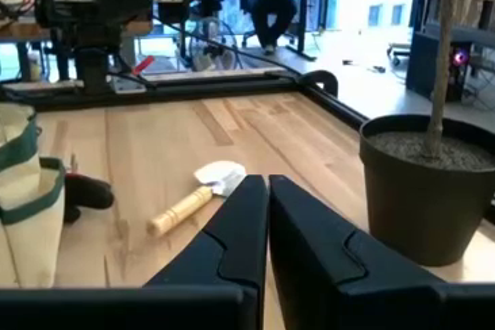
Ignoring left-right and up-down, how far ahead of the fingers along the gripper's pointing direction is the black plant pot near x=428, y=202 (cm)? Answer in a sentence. The remaining forward travel before the fingers are even with the black plant pot near x=428, y=202 is 19.8 cm.
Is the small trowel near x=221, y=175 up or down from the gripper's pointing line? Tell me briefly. The gripper should go down.
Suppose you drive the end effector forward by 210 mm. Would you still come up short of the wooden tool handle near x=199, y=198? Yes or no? Yes
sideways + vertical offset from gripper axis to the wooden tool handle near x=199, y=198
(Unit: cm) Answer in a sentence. Move the gripper 4.4 cm to the left and 16.6 cm down.
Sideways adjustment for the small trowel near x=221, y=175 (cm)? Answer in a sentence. The lateral offset of the small trowel near x=221, y=175 from the gripper fingertips is 2.4 cm to the left.
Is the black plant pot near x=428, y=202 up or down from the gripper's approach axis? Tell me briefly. It's down.
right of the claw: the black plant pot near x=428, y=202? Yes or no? Yes
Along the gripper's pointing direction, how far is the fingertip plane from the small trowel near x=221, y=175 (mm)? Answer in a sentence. Projected onto the approach axis, the distance from the fingertips to the small trowel near x=221, y=175 comes to 331 mm.
